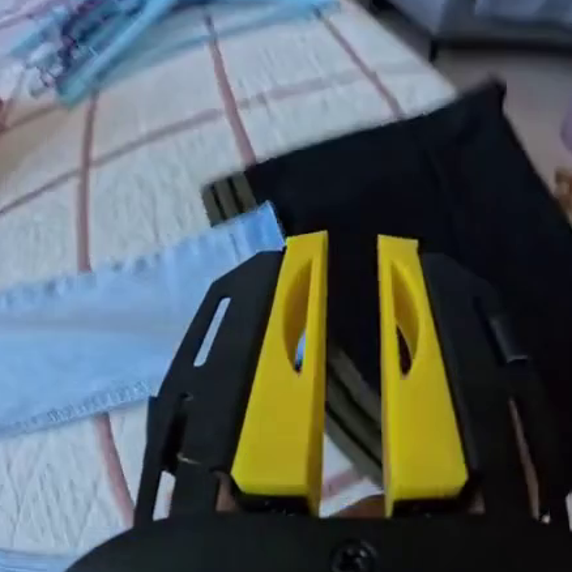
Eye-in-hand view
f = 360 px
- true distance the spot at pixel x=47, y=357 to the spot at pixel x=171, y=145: 26.0 centimetres
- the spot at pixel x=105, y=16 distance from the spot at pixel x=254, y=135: 45.8 centimetres
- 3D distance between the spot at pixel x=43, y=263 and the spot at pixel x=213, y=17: 49.7 centimetres
